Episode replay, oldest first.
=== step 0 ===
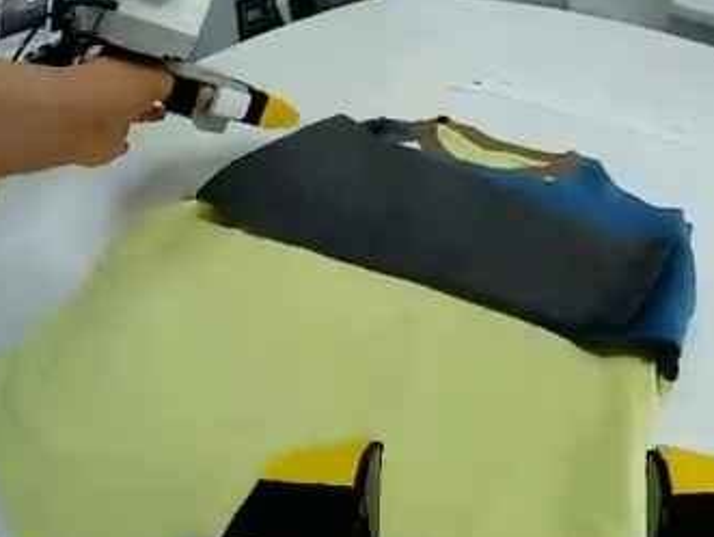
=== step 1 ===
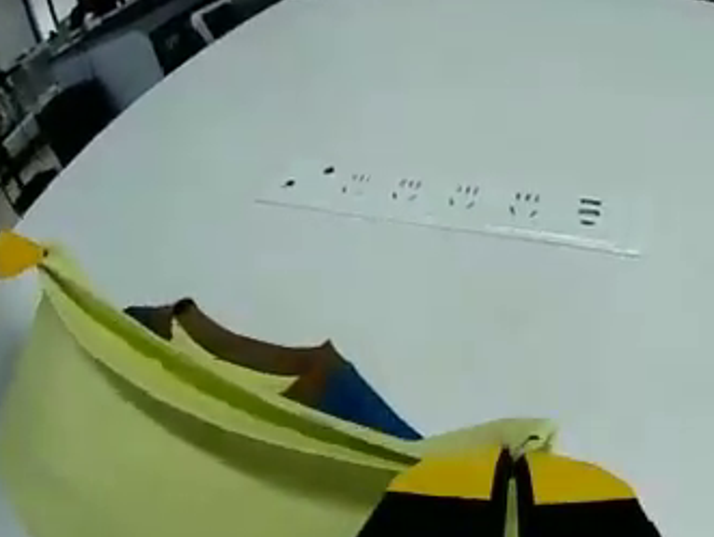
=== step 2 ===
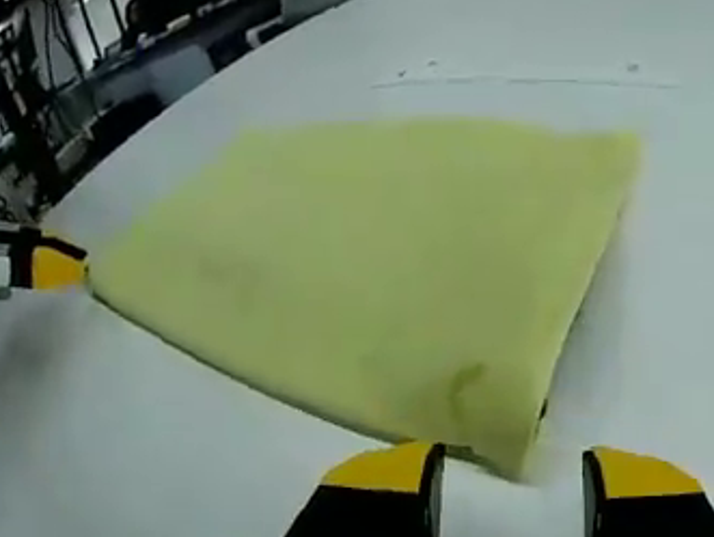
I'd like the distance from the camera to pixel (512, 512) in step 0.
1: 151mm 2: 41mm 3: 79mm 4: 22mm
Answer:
1: 151mm
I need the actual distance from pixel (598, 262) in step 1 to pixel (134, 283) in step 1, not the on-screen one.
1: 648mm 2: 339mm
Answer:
2: 339mm
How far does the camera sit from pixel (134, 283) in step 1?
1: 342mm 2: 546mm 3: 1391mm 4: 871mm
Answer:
1: 342mm
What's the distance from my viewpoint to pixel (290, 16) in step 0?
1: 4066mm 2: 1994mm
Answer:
2: 1994mm
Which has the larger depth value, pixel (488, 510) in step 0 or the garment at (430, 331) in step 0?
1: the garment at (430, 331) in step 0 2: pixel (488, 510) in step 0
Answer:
1: the garment at (430, 331) in step 0
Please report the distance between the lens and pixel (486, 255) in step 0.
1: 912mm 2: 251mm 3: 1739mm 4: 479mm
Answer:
2: 251mm
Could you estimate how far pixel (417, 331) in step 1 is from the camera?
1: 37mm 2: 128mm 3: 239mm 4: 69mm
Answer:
3: 239mm
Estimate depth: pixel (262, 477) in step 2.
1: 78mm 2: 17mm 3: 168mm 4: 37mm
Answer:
3: 168mm
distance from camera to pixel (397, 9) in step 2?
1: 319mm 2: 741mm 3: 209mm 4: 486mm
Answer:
2: 741mm
